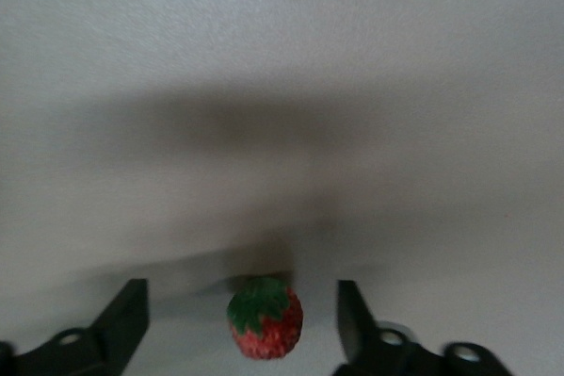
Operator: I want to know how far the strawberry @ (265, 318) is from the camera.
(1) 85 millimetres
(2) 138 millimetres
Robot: 2
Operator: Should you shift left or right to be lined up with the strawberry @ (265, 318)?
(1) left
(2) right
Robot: 2
